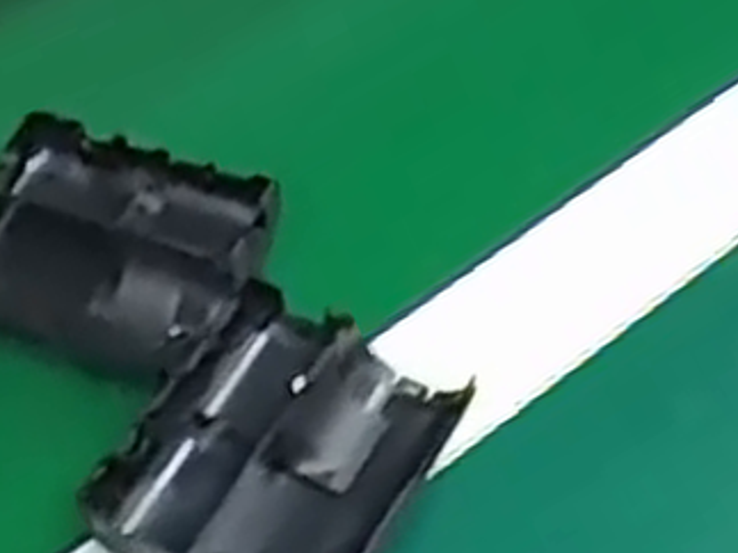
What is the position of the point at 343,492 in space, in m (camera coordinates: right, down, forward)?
(-0.006, 0.052, 0.408)

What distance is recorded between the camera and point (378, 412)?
41.9cm

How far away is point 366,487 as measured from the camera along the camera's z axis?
41.0cm

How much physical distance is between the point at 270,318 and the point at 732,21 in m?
0.45

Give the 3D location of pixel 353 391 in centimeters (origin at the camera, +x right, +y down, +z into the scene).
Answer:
(-0.4, 2.9, 41.8)

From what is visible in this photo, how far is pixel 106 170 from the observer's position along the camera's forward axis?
18.38 inches

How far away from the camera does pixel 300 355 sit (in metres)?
0.43

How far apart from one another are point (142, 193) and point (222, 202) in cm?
2.4

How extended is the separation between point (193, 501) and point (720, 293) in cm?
15.4

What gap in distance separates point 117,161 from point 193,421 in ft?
0.30

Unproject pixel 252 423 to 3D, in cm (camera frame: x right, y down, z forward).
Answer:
(-2.8, 3.6, 40.7)

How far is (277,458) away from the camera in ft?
1.34

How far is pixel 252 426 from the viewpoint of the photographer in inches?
16.02

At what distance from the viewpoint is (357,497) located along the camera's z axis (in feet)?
1.34

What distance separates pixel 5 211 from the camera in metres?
0.46

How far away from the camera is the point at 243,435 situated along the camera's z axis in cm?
40.7
